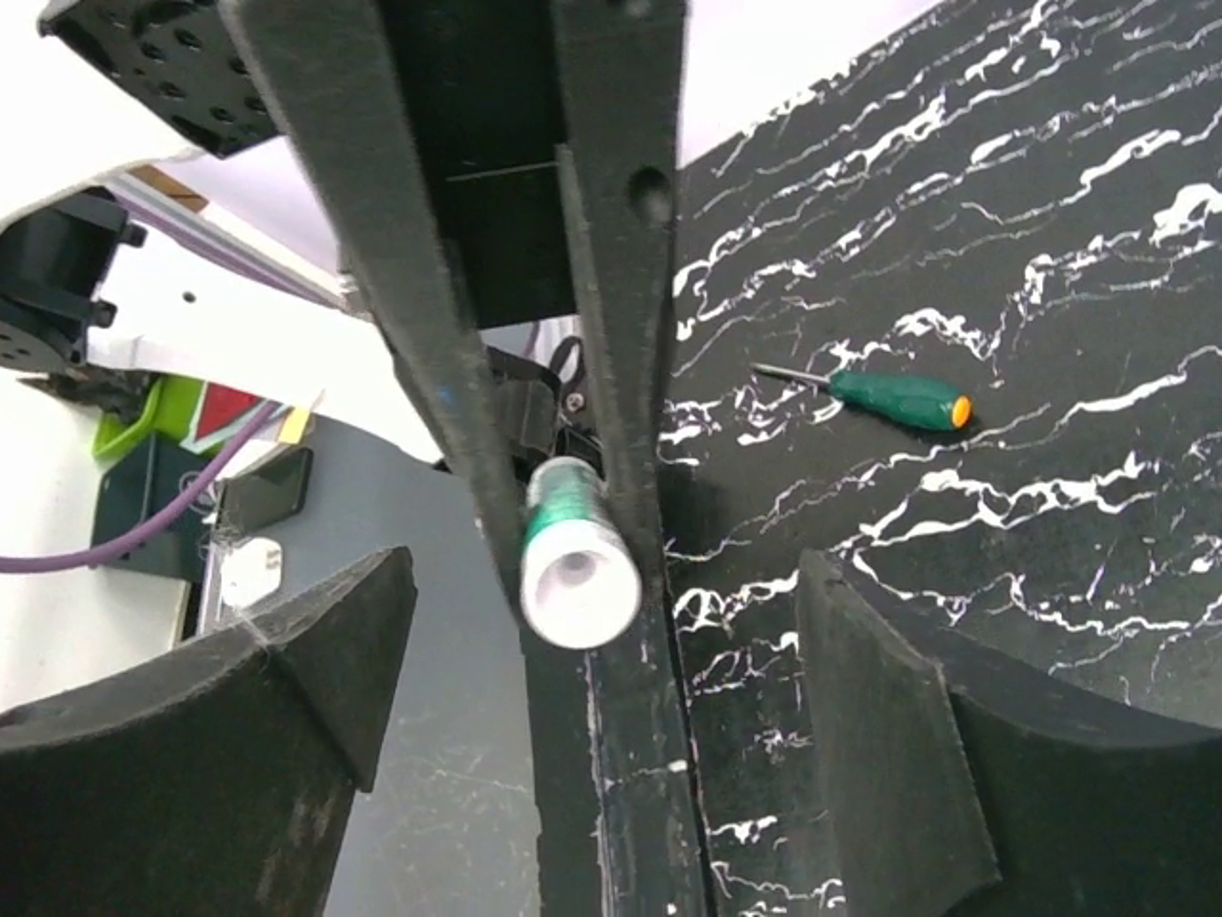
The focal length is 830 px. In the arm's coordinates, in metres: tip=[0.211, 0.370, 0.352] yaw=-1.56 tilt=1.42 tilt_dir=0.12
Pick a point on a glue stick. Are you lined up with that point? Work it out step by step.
Glue stick: pixel (583, 581)
Spot straight below the gripper: (599, 564)
Gap right in the image: about 0.000 m
Gap up in the image: about -0.005 m
Image right, in the arm's axes = (cos(yaw), sin(yaw)) = (cos(-1.56), sin(-1.56)) = (0.011, -1.000)
Image up, in the arm's axes = (-sin(yaw), cos(yaw)) = (1.000, 0.011)
Move = gap right * image right + gap up * image up = 0.000 * (0.011, -1.000) + (-0.005) * (1.000, 0.011) = (-0.005, 0.000) m
Goal = tip + move = (0.211, 0.370) + (-0.005, 0.000) = (0.206, 0.370) m
Length of the move = sqrt((-0.005)^2 + 0.000^2) = 0.005 m
Lined up (within 0.02 m)? 0.005 < 0.02, so yes
